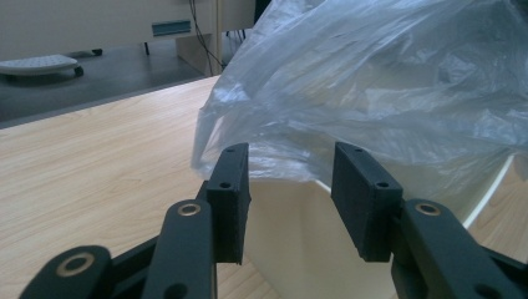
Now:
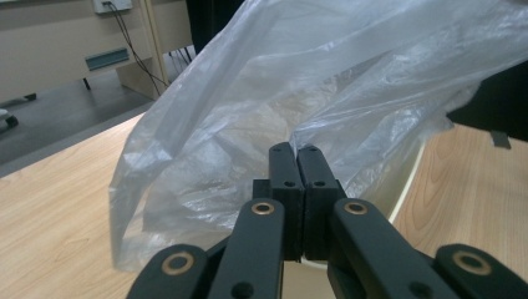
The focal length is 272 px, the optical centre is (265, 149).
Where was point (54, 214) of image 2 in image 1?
[114, 152]
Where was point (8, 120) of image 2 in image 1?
[75, 69]
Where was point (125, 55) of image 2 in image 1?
[187, 27]
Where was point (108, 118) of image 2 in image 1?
[160, 85]
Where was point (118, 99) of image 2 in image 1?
[172, 68]
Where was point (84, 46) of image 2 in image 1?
[153, 12]
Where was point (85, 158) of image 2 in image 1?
[146, 109]
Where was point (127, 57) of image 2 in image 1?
[189, 30]
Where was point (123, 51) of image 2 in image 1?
[187, 23]
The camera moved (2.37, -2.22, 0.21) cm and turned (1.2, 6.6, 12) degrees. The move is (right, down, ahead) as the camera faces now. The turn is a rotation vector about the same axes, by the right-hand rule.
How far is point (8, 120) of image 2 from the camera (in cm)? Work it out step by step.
Match in image 1: (75, 69)
Lens distortion: small
Corrected for the turn = (75, 69) rotated by (-1.2, -6.6, -12) degrees = (12, 116)
Parallax in x = 12 - 8 = 4 px, too small to triangulate
Depth ≈ 151.4 cm
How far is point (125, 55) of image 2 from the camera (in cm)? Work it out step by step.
Match in image 1: (187, 27)
Lens distortion: small
Corrected for the turn = (187, 27) rotated by (-1.2, -6.6, -12) degrees = (128, 51)
Parallax in y = 51 - 55 = -4 px, too small to triangulate
Depth ≈ 140.6 cm
